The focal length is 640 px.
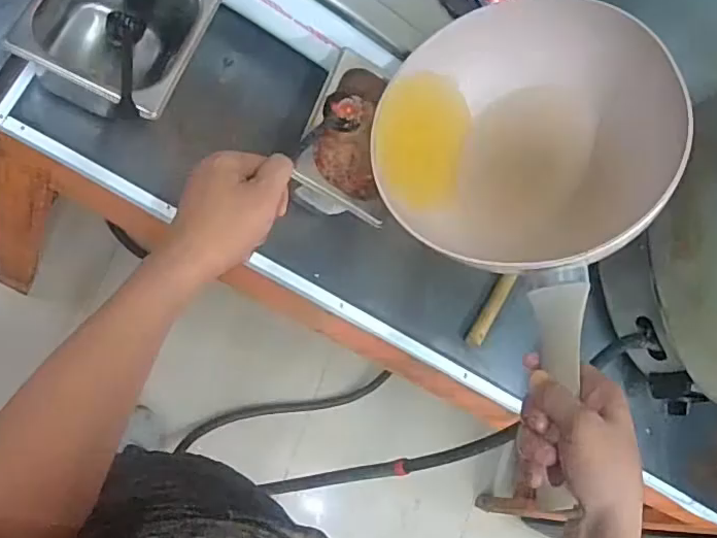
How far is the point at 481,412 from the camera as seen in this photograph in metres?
0.87

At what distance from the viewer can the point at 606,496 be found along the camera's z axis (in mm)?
372

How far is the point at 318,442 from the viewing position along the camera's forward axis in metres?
1.66

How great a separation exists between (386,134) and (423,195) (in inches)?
2.81

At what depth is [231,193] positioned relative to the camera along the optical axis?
1.355 ft

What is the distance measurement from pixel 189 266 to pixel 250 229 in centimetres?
5.2

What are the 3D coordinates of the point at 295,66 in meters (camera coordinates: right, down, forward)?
(-0.071, -0.241, 0.728)

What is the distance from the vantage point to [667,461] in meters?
0.99

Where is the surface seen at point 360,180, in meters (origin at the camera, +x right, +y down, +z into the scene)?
(0.003, -0.094, 0.674)

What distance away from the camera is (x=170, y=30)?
0.64 metres

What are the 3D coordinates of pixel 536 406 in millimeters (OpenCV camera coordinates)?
(126, 94, 424)

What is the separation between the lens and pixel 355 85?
26.19 inches

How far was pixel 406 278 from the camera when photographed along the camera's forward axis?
76.4cm

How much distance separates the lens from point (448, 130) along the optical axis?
0.65 m
